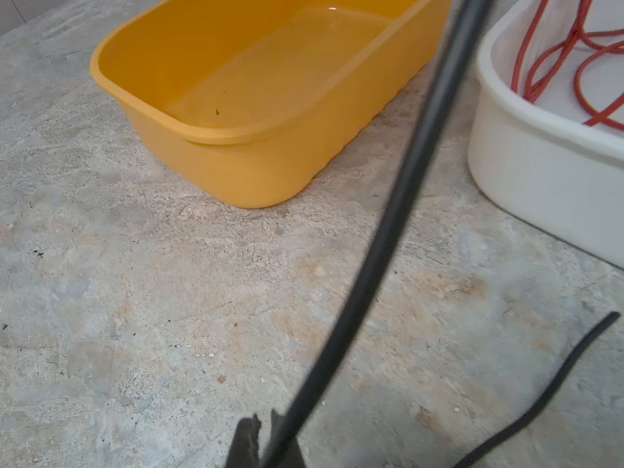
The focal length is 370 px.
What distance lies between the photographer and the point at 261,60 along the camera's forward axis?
30.8 cm

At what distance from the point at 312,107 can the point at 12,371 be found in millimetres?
192

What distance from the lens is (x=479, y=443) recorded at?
5.90 inches

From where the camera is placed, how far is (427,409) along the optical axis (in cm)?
15.7

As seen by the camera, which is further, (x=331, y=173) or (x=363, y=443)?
(x=331, y=173)

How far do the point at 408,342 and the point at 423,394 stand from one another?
21 mm

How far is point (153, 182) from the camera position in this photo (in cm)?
23.9

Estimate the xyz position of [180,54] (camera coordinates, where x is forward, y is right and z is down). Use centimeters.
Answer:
(26.8, -10.2, -12.8)

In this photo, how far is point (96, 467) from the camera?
14.6 cm

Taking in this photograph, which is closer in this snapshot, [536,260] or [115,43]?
[536,260]

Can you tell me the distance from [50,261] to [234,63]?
0.666 feet

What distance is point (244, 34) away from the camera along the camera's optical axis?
1.004 feet

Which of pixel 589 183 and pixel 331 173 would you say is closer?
pixel 589 183

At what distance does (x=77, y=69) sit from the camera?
1.107ft

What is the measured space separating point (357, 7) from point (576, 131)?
244 millimetres

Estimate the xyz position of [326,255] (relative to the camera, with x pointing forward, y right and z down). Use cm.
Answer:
(20.0, 0.6, 1.1)

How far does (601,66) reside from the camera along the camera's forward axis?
10.70 inches
